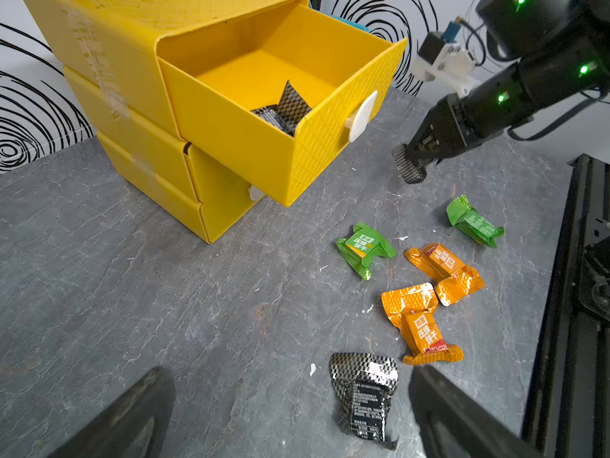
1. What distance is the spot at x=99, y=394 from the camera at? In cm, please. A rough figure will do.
23 cm
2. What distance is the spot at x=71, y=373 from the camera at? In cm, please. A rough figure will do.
24 cm
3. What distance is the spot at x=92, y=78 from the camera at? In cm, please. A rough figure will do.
23 cm
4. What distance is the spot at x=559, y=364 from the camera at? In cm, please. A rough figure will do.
31 cm
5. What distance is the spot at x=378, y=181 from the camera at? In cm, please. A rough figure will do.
46 cm
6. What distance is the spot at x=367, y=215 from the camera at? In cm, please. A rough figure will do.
41 cm
